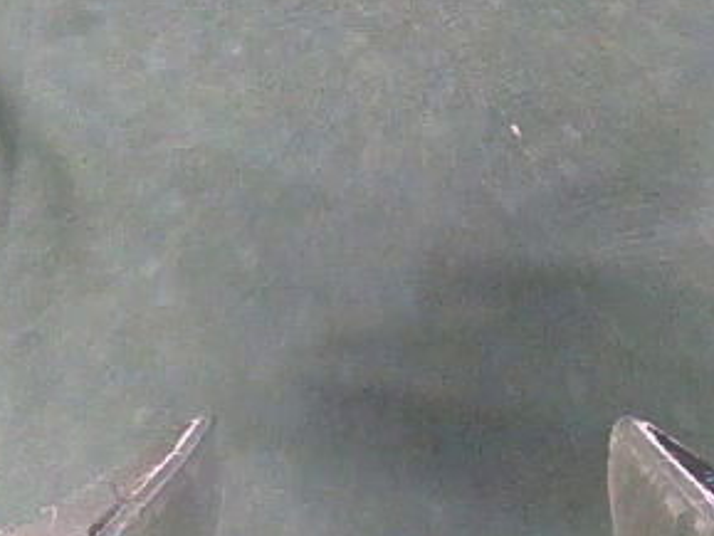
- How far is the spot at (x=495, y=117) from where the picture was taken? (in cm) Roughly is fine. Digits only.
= 16
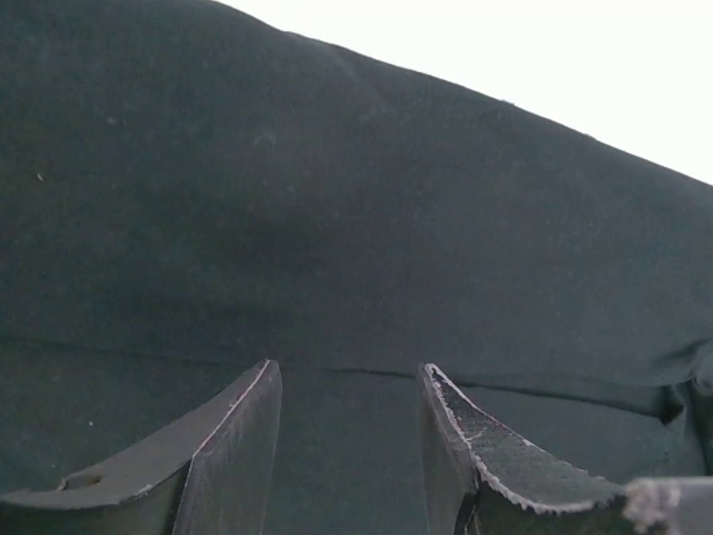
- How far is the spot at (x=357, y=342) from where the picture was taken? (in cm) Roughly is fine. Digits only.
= 22
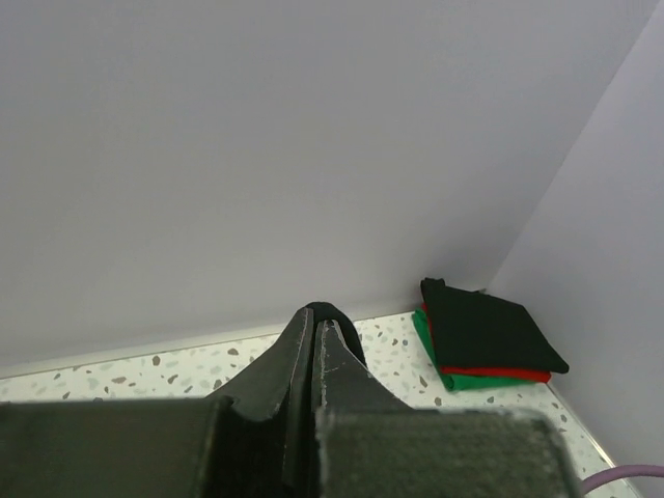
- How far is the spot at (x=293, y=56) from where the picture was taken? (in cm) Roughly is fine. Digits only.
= 49
